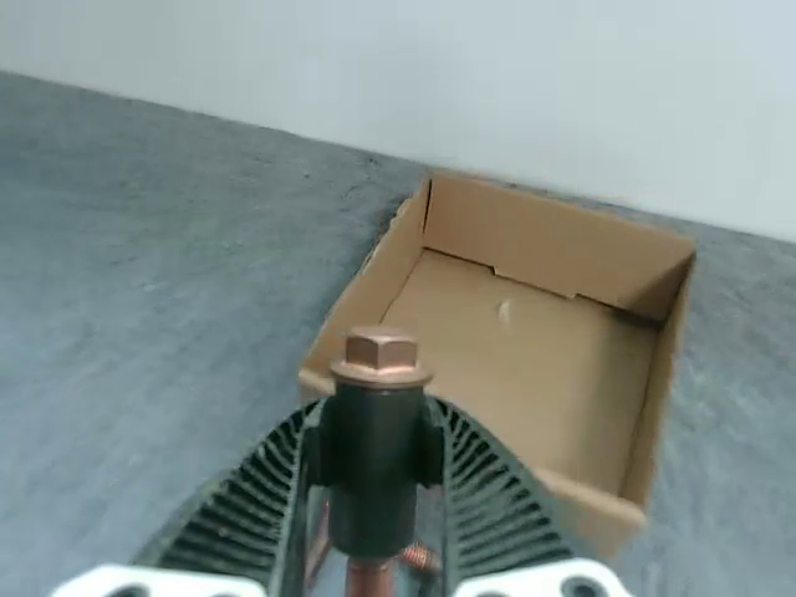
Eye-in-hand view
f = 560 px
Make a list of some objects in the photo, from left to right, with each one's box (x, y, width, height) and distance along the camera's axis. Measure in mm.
- cardboard box: [300, 175, 395, 382]; 324 mm
- copper bolt: [331, 326, 101, 62]; 111 mm
- copper bolt: [398, 542, 44, 34]; 243 mm

